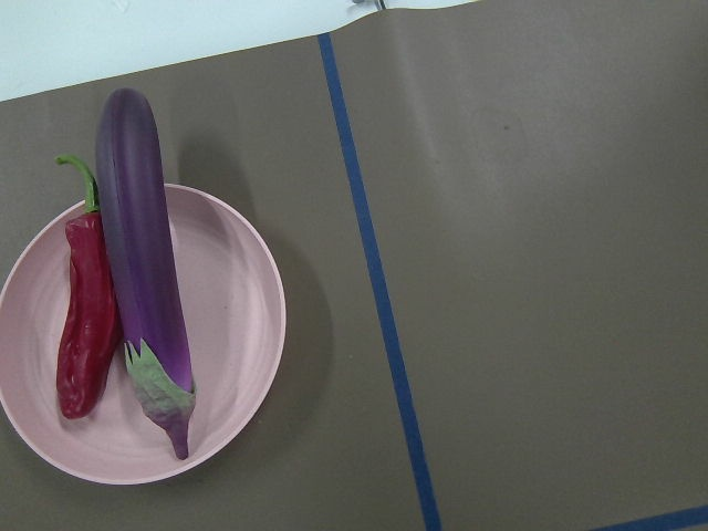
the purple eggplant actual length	9 inches
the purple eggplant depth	13 inches
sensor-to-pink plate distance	15 inches
